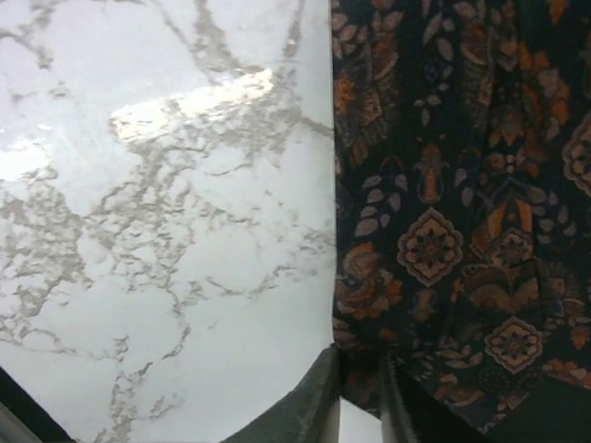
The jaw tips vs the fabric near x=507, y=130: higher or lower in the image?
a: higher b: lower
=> b
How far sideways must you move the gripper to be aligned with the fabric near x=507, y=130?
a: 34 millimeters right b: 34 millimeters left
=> a
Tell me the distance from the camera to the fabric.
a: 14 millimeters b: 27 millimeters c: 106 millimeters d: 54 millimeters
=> c
